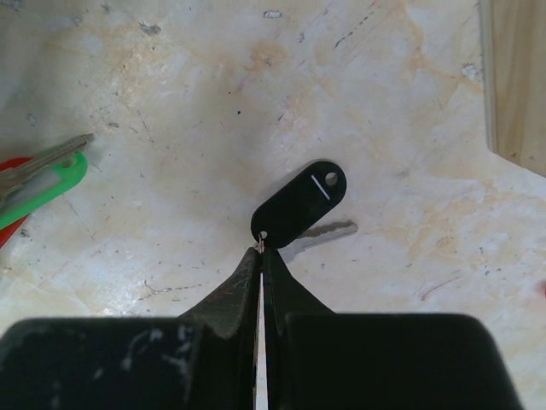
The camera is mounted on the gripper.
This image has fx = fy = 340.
Depth reading at the spot at pixel 233,185?
A) 85 mm
B) 147 mm
C) 253 mm
D) 435 mm
Answer:
B) 147 mm
I want the one farther from the camera, the spot at pixel 237,223 or the spot at pixel 199,13.
A) the spot at pixel 237,223
B) the spot at pixel 199,13
Answer:
A) the spot at pixel 237,223
Let me know the depth of the spot at pixel 235,184.
A) 146 mm
B) 288 mm
Answer:
A) 146 mm
Less than 160 mm from the camera: is that where the spot at pixel 543,325 is?
A) Yes
B) No
Answer:
B) No
